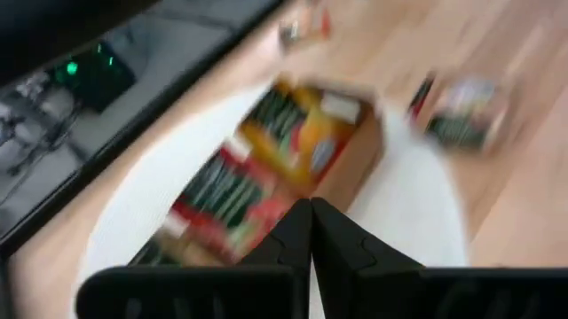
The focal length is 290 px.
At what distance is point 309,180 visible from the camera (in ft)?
0.76

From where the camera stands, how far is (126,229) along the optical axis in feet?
1.03

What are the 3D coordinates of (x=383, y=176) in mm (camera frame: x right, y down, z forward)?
(82, 12, 240)

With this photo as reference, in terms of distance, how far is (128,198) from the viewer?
1.119 feet

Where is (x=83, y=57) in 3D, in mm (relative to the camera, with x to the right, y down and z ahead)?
(-1559, -812, 2191)

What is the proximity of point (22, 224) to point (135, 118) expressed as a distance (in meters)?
0.19

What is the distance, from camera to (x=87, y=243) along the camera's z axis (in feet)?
1.06

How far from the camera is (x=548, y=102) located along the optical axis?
0.23 m

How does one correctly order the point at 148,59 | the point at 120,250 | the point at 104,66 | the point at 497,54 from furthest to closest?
1. the point at 148,59
2. the point at 104,66
3. the point at 120,250
4. the point at 497,54

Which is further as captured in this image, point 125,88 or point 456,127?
point 125,88

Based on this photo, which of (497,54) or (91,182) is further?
(91,182)

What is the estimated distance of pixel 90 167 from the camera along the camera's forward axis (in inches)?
15.23

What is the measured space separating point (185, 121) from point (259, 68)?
0.417ft

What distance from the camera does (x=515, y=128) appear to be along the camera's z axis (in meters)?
0.23

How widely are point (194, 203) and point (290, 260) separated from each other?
15.9 cm

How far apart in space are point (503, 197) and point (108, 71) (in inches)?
108.93

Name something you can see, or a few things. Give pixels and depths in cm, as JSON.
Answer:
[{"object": "tray", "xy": [353, 158], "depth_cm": 21.4}]

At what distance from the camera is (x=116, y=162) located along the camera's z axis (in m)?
0.40
